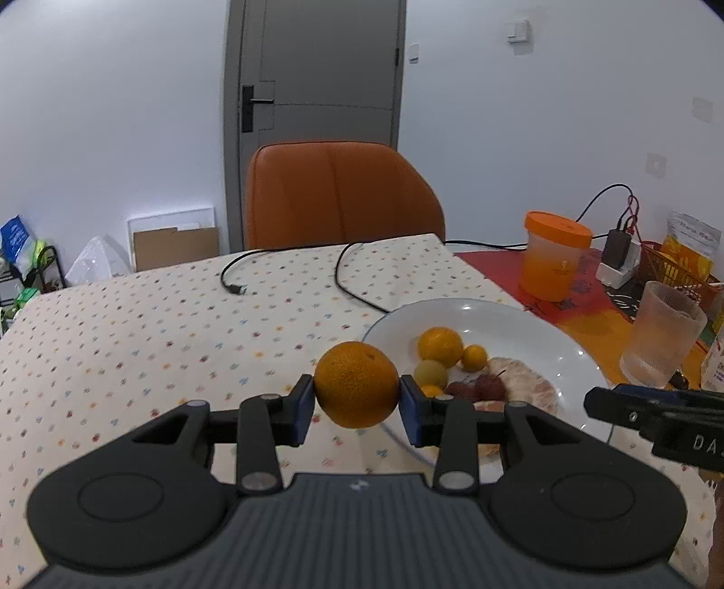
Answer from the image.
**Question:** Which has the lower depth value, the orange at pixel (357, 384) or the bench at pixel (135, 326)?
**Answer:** orange

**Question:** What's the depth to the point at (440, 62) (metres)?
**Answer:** 1.16

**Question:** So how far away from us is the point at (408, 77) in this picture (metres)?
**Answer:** 1.42

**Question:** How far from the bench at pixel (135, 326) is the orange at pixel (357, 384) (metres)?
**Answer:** 0.30

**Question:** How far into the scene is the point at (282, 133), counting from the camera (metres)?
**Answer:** 1.43

